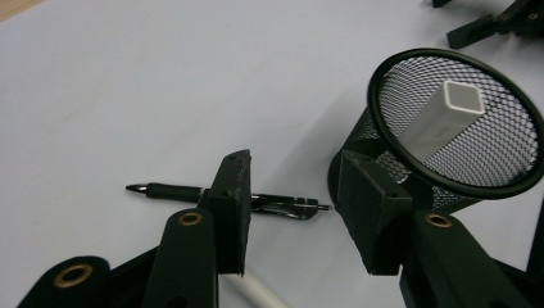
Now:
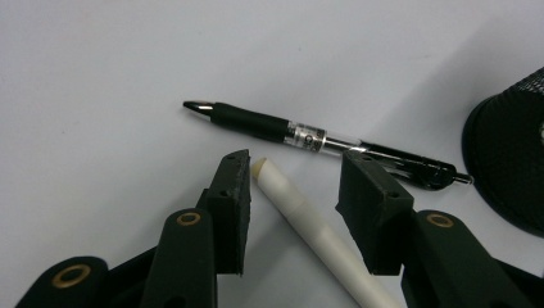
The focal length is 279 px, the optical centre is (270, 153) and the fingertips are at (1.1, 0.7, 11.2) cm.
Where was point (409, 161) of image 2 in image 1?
[285, 202]
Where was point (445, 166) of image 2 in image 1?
[311, 201]
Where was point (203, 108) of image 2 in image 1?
[140, 189]
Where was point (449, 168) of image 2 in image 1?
[314, 202]
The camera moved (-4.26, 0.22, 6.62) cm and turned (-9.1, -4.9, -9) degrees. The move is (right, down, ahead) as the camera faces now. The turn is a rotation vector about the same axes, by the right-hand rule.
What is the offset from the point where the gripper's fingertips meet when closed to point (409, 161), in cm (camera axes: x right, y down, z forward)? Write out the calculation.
Same point in image 1: (285, 202)
Lens distortion: small
Without the rotation = (285, 202) rotated by (9.1, 4.9, 9) degrees = (304, 161)
Shift in x = 304 - 409 = -105 px
Pixels from centre = 304 - 270 = 34 px
Depth = (focal length * move right - pixels from centre * move ahead) / shift = (279 * (-4.26) - 34 * 6.62) / (-105) = (-1188.54 - 225.08) / (-105) = -1413.62 / (-105) = 13.5 cm
Right of the camera = (x - centre x) * depth / focal length = (409 - 270) * 13.5 / 279 = 6.7 cm
Down from the camera = (y - centre y) * depth / focal length = (161 - 153) * 13.5 / 279 = 0.4 cm
Offset = (right, down, depth) - fingertips = (6.7, 0.4, 13.5) - (1.1, 0.7, 11.2) = (5.6, -0.3, 2.3) cm
Would the fingertips close on that exact spot? no
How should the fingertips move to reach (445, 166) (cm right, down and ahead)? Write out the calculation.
Same point in image 1: (311, 201)
Lens distortion: small
Without the rotation = (311, 201) rotated by (9.1, 4.9, 9) degrees = (330, 164)
Shift in x = 330 - 445 = -115 px
Pixels from centre = 330 - 270 = 60 px
Depth = (focal length * move right - pixels from centre * move ahead) / shift = (279 * (-4.26) - 60 * 6.62) / (-115) = (-1188.54 - 397.2) / (-115) = -1585.74 / (-115) = 13.8 cm
Right of the camera ≈ 8.8 cm
Down from the camera ≈ 0.6 cm
Offset = (right, down, depth) - fingertips = (8.8, 0.6, 13.8) - (1.1, 0.7, 11.2) = (7.7, -0.1, 2.6) cm
Would the fingertips close on that exact spot? no
